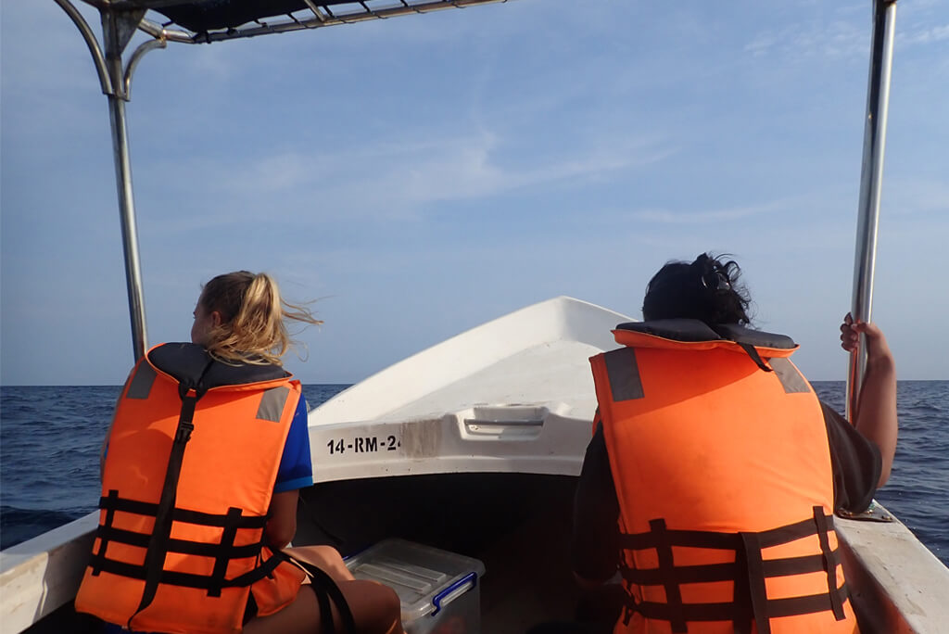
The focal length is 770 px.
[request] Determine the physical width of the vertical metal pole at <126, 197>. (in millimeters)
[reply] About 34 mm across.
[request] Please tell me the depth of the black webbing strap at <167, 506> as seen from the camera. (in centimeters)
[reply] Approximately 144.4 cm.
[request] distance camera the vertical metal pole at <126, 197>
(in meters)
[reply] The depth is 2.256 m.
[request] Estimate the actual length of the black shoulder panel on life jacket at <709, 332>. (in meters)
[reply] I'd guess 0.328 m.
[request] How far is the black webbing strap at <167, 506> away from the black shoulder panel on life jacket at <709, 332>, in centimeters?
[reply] The distance is about 105.1 cm.
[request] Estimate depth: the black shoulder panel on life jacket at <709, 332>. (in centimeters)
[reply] Somewhere near 139.3 cm.
